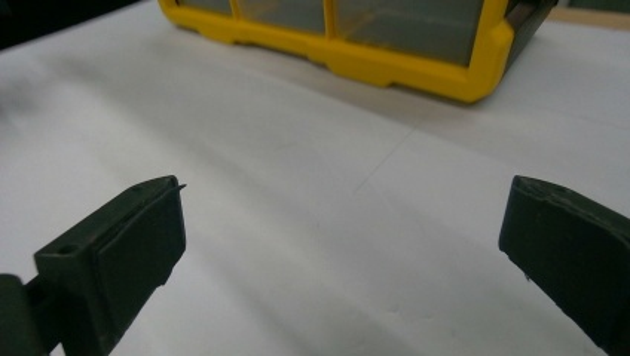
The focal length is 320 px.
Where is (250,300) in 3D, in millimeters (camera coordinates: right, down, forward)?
(-29, 56, 147)

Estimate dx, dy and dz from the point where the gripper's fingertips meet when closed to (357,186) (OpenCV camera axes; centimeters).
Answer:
(1.6, -0.2, 7.7)

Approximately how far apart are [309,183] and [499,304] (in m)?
0.113

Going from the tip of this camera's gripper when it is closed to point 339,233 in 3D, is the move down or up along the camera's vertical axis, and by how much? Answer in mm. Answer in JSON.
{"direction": "down", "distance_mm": 22}

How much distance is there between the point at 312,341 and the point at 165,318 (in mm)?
68

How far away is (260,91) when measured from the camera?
27.6 cm

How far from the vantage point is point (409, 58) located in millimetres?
233

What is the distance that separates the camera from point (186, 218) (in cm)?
18.5

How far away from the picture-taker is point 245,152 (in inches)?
8.72

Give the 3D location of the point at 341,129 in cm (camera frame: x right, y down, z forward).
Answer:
(1.9, -3.4, 22.7)

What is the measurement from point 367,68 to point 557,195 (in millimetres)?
200

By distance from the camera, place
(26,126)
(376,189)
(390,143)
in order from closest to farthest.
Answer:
1. (376,189)
2. (390,143)
3. (26,126)

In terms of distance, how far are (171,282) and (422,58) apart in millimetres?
213

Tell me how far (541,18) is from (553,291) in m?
0.255

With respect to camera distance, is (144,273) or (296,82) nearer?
(144,273)

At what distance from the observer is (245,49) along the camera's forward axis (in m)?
0.339

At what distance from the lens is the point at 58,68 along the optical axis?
0.357 metres

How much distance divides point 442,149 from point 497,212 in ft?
0.176

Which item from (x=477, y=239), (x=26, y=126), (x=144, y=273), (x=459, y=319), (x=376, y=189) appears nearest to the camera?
(x=144, y=273)

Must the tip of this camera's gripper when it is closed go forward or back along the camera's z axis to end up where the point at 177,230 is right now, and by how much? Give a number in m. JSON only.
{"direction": "back", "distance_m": 0.027}

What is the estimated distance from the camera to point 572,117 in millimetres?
209

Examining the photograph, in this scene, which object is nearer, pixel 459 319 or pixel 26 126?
pixel 459 319

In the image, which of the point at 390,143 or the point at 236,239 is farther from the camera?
the point at 390,143

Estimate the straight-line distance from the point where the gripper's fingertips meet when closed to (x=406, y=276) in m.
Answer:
0.062

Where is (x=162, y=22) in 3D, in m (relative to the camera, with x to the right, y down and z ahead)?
(-0.202, -0.206, 0.426)

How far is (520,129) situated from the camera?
20.6 centimetres

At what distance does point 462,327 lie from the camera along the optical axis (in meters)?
0.129
